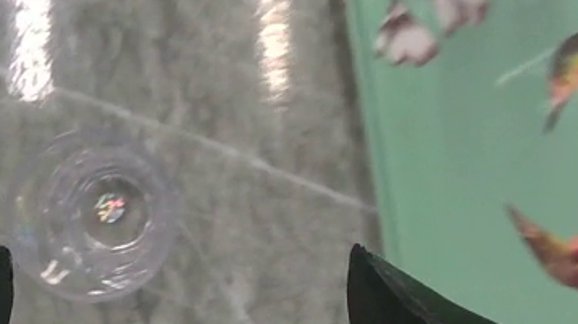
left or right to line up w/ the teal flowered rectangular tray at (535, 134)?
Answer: right
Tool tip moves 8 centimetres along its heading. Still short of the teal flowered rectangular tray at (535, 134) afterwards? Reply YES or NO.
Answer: YES
